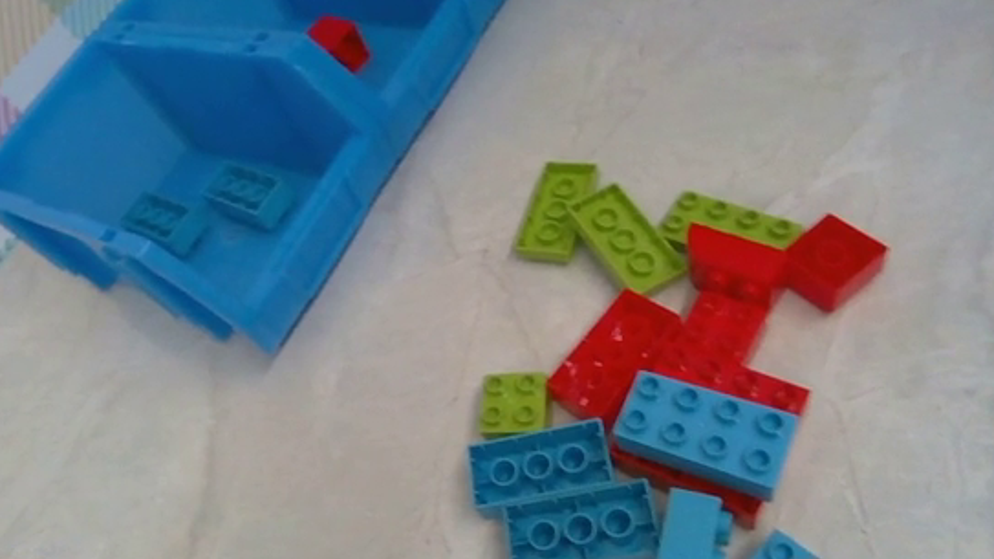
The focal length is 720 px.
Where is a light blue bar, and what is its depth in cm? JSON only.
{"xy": [711, 433], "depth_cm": 27.9}
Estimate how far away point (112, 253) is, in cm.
38.5
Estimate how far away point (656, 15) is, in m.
0.47
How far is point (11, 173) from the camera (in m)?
0.48
